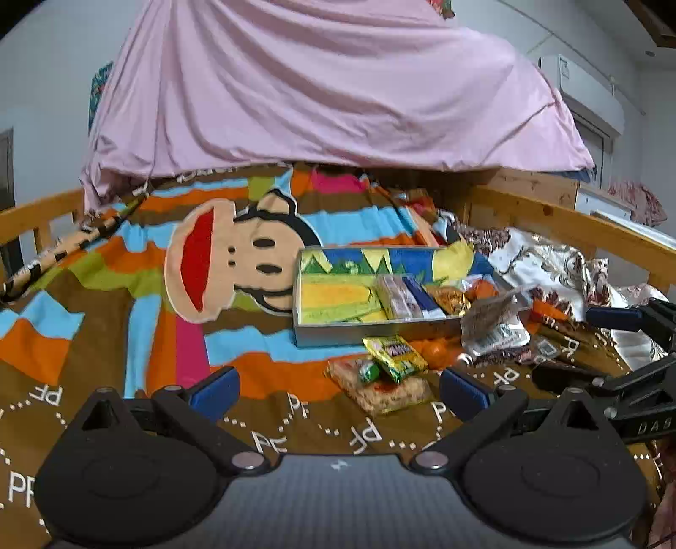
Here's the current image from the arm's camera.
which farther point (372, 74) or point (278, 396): Point (372, 74)
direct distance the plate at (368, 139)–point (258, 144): Not in the image
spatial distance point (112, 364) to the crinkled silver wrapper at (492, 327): 46.4 cm
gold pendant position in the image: Not in this picture
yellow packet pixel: (395, 353)
